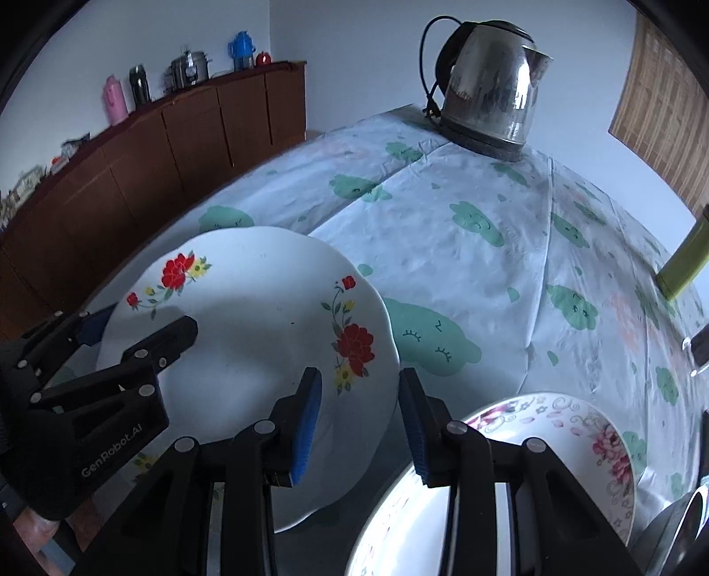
From this vantage point, how far off is the surface at (578, 370), in centimetres? Just the number.

15.2

Work out whether the surface at (468, 243) or the surface at (333, 433) is the more distant one.

surface at (468, 243)

distance camera the surface at (274, 104)
Answer in centimetres. Just the number.

156.3

Looking at this photo, is the surface at (152, 147) or the surface at (312, 340) farther from where the picture was taken?

surface at (152, 147)

I need the actual distance from the surface at (468, 243) to the surface at (365, 442), not the on-screen one. Answer in centimetres. Just the number.

18.5

